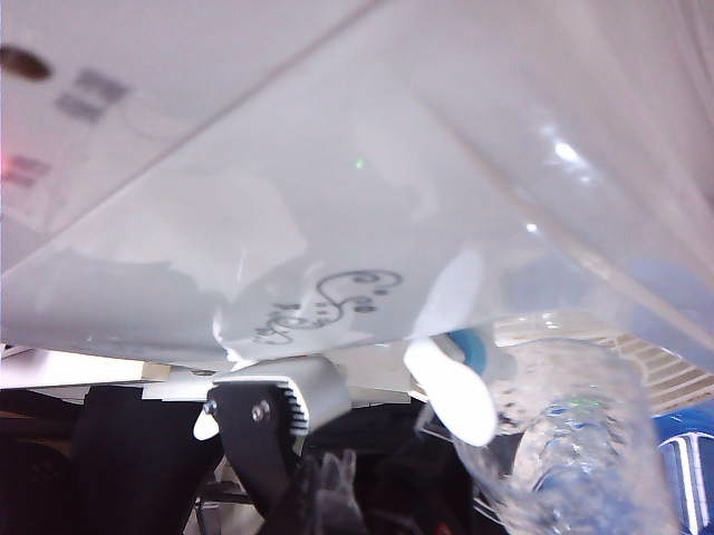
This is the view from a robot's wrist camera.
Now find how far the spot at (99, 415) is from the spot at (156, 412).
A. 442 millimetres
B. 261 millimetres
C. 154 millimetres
B
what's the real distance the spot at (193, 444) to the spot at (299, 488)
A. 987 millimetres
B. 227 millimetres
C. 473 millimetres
A
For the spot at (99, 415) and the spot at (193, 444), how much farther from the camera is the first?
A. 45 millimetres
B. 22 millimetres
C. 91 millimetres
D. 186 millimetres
D
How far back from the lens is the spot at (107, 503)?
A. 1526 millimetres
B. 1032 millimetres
B
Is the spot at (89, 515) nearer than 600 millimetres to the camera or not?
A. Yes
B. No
B
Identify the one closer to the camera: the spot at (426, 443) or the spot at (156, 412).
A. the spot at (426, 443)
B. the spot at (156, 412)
A
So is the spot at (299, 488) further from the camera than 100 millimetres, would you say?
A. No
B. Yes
A
